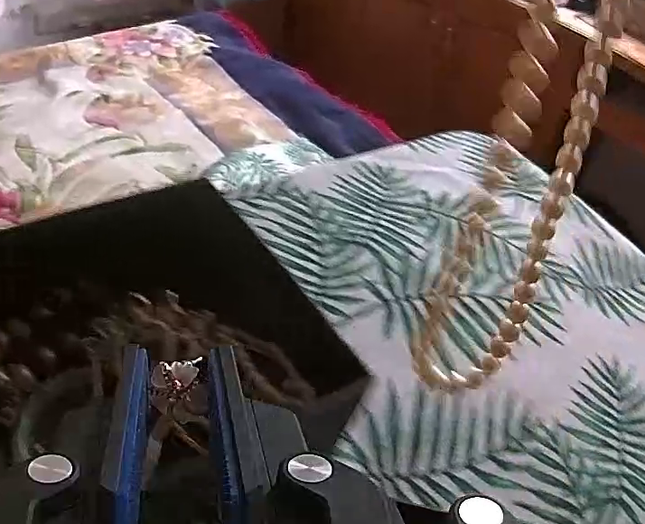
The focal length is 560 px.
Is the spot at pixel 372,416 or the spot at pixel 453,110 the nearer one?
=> The spot at pixel 372,416 is the nearer one.
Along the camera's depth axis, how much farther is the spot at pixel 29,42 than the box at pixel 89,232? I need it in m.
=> 1.473 m farther.
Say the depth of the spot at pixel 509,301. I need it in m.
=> Close to 0.317 m.
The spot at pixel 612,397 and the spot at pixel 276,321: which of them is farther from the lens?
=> The spot at pixel 612,397 sits farther back.
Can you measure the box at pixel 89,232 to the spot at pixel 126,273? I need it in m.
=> It's about 0.028 m.
